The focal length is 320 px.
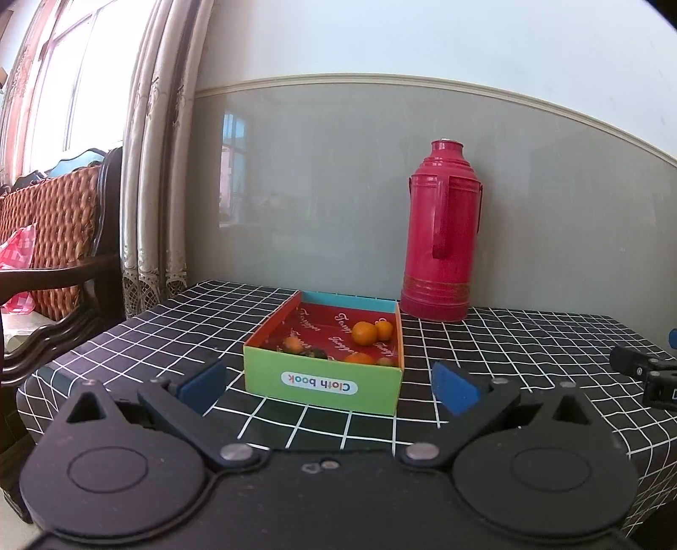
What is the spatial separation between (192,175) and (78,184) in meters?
0.40

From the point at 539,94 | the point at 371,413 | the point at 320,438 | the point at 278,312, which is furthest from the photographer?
the point at 539,94

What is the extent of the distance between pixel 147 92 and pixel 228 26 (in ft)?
1.14

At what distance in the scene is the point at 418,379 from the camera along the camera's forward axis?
0.38 m

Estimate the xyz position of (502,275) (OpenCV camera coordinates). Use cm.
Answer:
(41.9, -2.7, 69.2)

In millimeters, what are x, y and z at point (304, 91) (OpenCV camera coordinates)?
(-68, -495, 689)

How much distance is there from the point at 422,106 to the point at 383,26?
10.88 inches

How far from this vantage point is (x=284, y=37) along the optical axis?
0.67 metres

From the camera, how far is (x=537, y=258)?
66.7 cm

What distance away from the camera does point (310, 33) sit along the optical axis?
0.66 m

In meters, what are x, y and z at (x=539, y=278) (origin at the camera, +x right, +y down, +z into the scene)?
(0.526, -0.021, 0.674)

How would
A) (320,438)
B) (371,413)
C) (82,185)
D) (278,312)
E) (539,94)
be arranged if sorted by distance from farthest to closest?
(82,185)
(539,94)
(278,312)
(371,413)
(320,438)

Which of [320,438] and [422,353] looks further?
[422,353]

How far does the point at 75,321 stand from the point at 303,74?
0.89m

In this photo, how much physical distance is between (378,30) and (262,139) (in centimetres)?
44.0

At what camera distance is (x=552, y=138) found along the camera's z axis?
0.60 metres

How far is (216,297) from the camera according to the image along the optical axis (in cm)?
65.4

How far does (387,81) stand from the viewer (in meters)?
0.65

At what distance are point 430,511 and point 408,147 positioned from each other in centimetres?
75.0

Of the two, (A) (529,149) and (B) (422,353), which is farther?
(A) (529,149)

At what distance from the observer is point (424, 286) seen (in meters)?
0.60

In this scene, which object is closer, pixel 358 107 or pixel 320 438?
pixel 320 438

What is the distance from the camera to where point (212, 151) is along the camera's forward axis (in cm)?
75.9
